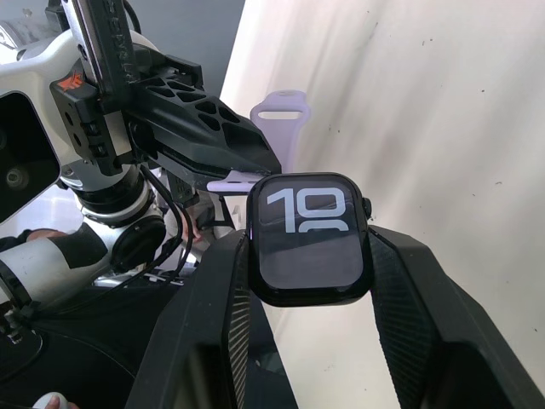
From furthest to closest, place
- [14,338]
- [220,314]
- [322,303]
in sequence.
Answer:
[14,338], [322,303], [220,314]

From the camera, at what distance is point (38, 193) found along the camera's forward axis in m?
0.13

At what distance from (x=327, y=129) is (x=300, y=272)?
179 mm

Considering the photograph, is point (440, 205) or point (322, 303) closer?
point (322, 303)

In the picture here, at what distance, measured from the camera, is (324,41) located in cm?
28.4

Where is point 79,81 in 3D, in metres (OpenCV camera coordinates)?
(-0.071, -0.045, 0.122)

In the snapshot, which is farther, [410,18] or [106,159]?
[410,18]

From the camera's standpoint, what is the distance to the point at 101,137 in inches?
4.95

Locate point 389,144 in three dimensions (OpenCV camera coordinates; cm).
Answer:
(6.4, -3.2, 18.1)

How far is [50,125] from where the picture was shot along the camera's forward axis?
131mm

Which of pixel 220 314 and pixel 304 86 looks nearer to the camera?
pixel 220 314

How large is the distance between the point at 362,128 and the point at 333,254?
138 mm

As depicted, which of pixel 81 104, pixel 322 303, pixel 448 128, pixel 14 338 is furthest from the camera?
pixel 14 338

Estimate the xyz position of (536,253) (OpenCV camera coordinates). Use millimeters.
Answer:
(84, 16, 104)

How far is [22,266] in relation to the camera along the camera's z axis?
28.0 centimetres

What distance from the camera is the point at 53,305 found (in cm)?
29.8

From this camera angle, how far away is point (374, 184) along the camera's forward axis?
187 mm

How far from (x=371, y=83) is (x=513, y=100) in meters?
0.10

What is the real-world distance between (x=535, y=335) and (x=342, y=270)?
0.216 feet

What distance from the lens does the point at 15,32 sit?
0.16 metres

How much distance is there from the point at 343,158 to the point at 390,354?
159mm

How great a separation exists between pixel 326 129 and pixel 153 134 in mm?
154

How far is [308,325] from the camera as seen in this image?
22.1 cm
